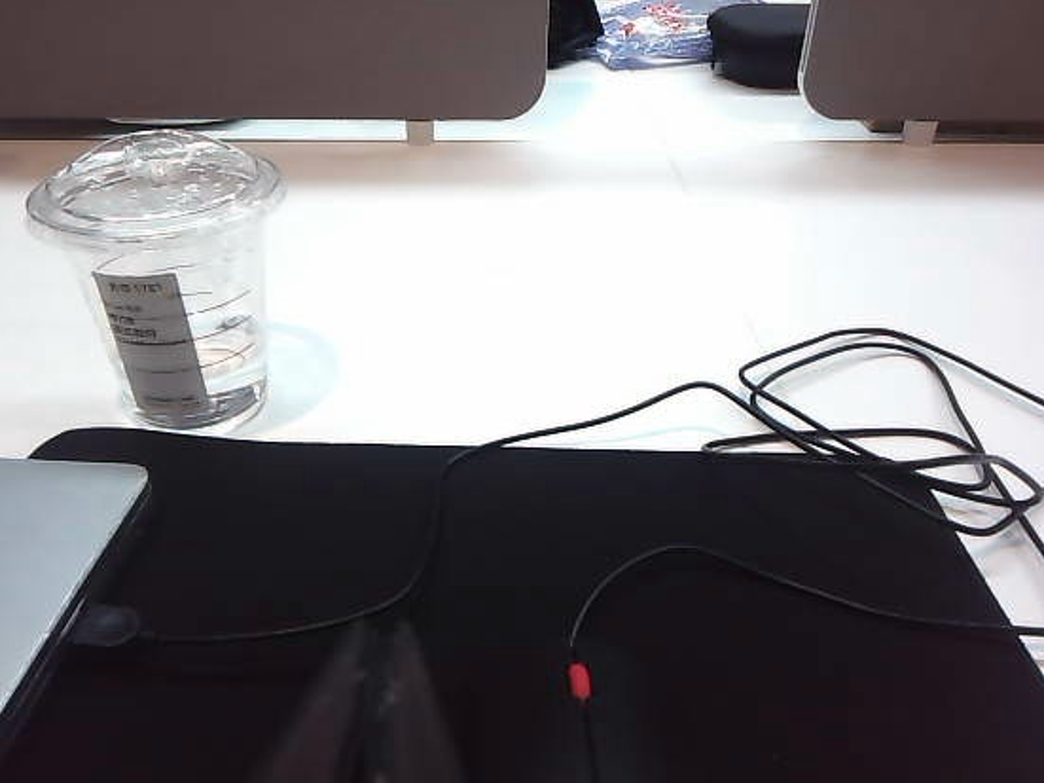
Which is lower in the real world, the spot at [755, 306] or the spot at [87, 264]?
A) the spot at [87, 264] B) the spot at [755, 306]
B) the spot at [755, 306]
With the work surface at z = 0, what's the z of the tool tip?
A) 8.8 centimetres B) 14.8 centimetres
B) 14.8 centimetres
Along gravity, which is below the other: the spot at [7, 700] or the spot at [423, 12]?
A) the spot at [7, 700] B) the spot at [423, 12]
A) the spot at [7, 700]
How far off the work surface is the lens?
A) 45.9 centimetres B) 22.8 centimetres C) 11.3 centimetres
B) 22.8 centimetres
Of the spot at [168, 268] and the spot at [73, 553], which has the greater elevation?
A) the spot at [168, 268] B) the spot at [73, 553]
A) the spot at [168, 268]
